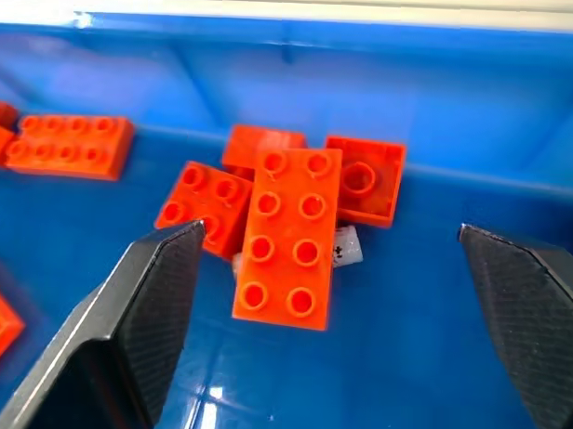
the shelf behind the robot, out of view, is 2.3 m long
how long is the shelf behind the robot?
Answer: 2.3 m
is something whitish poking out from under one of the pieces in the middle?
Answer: yes, on its right side
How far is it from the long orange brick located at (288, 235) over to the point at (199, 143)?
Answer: 2.9 in
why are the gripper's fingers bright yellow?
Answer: they're not, they're dark grey or black
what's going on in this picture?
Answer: a gripper with two dark fingers is over a blue bin with some orange-red toy bricks in it, a few of them piled in the middle.
